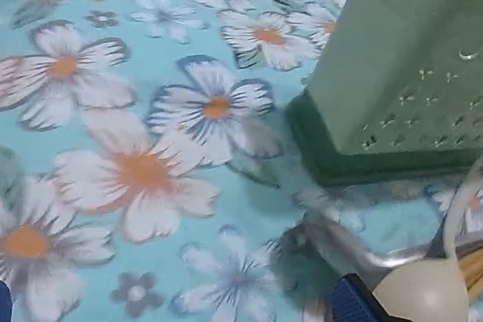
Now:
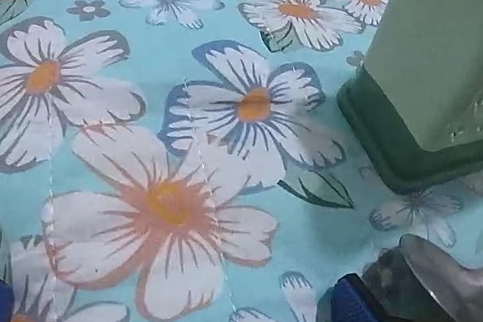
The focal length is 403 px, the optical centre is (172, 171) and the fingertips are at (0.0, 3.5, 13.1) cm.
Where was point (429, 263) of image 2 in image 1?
[329, 235]
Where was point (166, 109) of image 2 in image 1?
[151, 102]
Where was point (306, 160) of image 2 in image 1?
[250, 150]
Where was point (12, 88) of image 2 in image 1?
[39, 73]
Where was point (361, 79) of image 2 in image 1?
[304, 96]
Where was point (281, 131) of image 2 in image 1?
[234, 128]
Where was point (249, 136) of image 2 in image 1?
[209, 129]
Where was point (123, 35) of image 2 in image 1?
[126, 43]
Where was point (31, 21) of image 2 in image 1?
[56, 23]
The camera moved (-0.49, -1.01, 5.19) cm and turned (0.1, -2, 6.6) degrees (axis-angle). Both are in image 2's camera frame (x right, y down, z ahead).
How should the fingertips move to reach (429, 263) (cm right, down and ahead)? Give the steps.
Match in image 1: (329, 235)
Lens distortion: too large to triangulate
Depth by eye: about 9.7 cm
Right of the camera: about 7.4 cm
Down from the camera: about 2.7 cm
Offset = (right, down, depth) - fingertips = (7.4, 2.7, 9.7) - (0.0, 3.5, 13.1) = (7.4, -0.8, -3.4) cm
If I closed now, would that point be between the fingertips? no
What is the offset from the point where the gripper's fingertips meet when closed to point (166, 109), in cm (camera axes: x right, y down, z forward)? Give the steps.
Match in image 1: (151, 102)
Lens distortion: small
Corrected for the turn = (151, 102) rotated by (-0.1, 2, -6.6) degrees = (157, 105)
Shift in x = 157 - 166 = -9 px, too small to triangulate
Depth by eye: about 14.4 cm
Right of the camera = (x - centre x) * depth / focal length = (166 - 172) * 14.4 / 403 = -0.2 cm
Down from the camera = (y - centre y) * depth / focal length = (109 - 171) * 14.4 / 403 = -2.2 cm
Offset = (right, down, depth) - fingertips = (-0.2, -2.2, 14.4) - (0.0, 3.5, 13.1) = (-0.2, -5.7, 1.3) cm
If I closed now, would that point be between the fingertips? no
